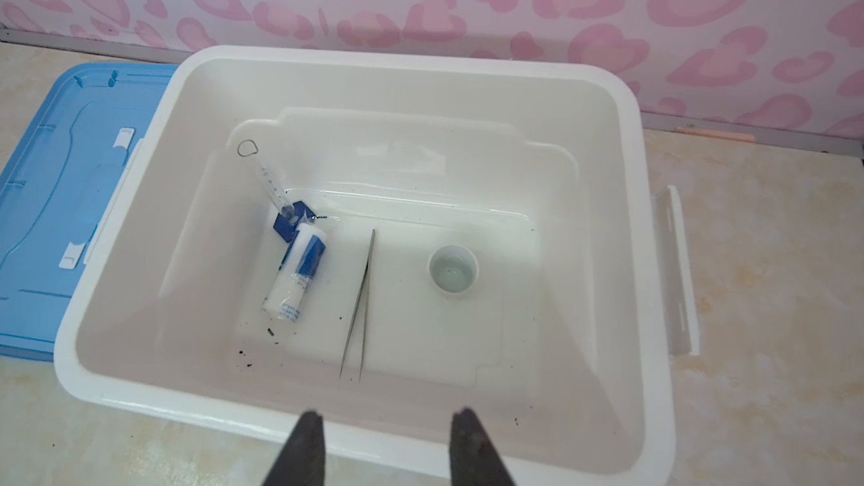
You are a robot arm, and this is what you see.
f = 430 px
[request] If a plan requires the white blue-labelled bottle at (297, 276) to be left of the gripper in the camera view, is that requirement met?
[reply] yes
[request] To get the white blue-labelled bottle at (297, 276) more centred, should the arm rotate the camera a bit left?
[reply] yes
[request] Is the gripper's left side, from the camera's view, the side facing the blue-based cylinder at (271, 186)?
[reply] yes
